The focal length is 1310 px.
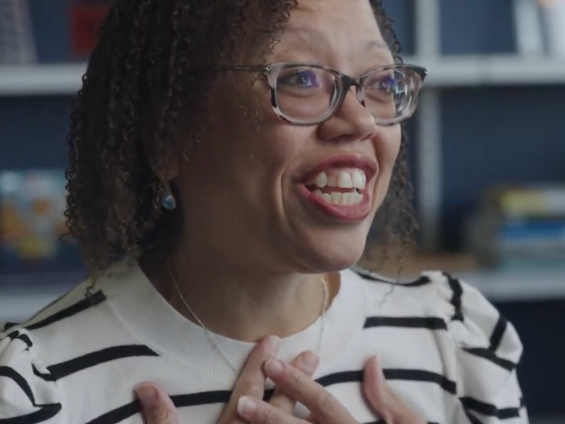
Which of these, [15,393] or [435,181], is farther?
[435,181]

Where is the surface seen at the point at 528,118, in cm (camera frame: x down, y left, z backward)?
(-22, -58, -304)

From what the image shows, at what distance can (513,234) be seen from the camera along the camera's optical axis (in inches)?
110

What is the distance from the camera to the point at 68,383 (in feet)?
3.23

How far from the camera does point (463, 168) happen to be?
119 inches

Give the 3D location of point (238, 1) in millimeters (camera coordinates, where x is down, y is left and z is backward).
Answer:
(-160, 33, -995)

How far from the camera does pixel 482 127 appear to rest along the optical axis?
3.03m

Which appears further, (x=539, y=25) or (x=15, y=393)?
(x=539, y=25)

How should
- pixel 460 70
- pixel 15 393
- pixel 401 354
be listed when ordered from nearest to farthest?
pixel 15 393, pixel 401 354, pixel 460 70

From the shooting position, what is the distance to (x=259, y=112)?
980 millimetres

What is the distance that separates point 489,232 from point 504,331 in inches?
66.9

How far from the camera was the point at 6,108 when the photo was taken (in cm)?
287

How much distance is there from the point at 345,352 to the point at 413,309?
90 millimetres

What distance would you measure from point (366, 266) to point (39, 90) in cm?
139

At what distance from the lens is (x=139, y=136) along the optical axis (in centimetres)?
104

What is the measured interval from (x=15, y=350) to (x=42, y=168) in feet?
6.44

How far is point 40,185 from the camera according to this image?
283cm

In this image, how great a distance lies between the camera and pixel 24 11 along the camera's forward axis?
2791 mm

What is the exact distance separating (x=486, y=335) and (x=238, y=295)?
25cm

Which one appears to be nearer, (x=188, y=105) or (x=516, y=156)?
(x=188, y=105)

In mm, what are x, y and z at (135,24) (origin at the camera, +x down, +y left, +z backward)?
(-145, 114, -1026)

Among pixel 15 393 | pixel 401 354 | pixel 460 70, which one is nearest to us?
pixel 15 393

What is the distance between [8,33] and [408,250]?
166 cm
